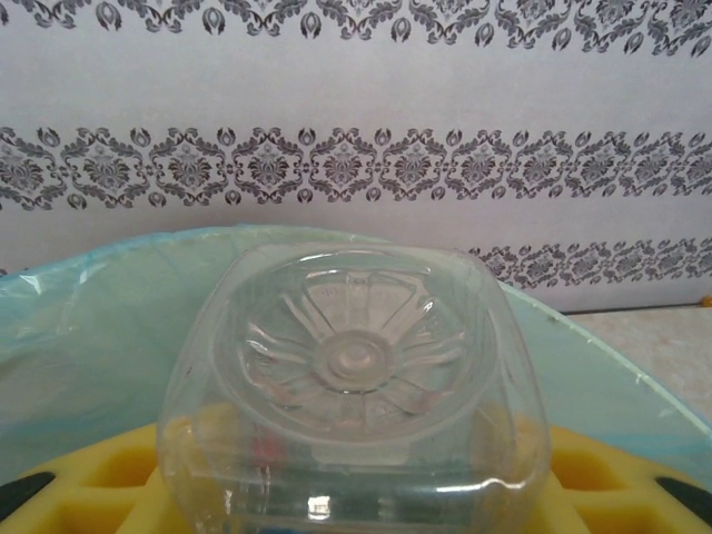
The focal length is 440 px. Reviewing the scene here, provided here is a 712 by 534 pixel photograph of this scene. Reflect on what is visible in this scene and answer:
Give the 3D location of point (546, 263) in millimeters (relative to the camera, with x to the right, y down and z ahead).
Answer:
(224, -9, 492)

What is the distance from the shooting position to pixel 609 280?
53.6 cm

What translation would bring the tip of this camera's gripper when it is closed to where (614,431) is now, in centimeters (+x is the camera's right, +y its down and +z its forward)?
(7.9, 1.4, 3.7)

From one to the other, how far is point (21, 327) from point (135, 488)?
10.6 cm

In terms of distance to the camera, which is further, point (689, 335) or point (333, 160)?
point (689, 335)

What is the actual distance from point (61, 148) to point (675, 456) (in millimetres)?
374

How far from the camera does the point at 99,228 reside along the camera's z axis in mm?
360

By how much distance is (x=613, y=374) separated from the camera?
13.2 cm

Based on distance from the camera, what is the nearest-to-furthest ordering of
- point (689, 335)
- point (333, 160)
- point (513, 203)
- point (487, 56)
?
point (487, 56) → point (333, 160) → point (513, 203) → point (689, 335)

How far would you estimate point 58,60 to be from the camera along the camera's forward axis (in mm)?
266

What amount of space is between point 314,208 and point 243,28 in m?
0.152

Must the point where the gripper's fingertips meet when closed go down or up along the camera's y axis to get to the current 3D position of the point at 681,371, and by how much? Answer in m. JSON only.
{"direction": "down", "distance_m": 0.082}

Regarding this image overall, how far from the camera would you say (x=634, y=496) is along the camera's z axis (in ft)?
0.189

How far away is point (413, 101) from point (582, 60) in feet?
0.426

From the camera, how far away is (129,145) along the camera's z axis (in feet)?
1.028

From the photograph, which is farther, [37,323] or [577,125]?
[577,125]

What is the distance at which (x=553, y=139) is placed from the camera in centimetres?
37.1

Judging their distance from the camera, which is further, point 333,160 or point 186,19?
point 333,160

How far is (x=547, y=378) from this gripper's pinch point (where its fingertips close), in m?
0.082

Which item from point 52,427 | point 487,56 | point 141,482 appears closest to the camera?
point 141,482

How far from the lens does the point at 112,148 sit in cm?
31.3

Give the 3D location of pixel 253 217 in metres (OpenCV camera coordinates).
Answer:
(-0.083, -0.046, 0.379)

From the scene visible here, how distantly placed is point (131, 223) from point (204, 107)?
0.124 metres

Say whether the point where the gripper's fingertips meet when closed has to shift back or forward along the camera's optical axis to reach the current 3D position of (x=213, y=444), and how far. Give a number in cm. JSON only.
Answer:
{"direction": "back", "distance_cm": 2.0}

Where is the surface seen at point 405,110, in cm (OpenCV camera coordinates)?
(4.3, -12.1, 33.0)

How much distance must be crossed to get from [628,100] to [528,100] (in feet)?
0.291

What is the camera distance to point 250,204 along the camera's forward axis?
369 millimetres
